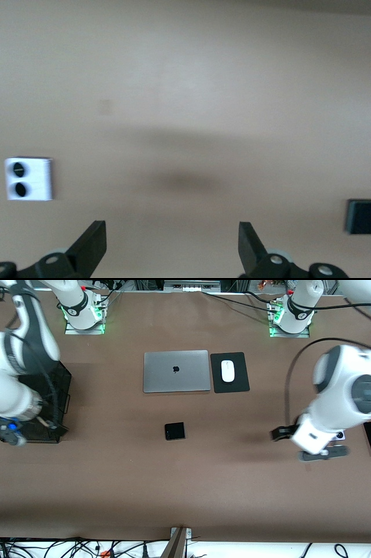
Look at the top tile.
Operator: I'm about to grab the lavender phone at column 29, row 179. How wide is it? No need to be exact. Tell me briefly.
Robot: Just about 3 in.
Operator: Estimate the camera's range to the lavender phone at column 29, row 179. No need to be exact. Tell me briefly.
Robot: About 17 in from the camera.
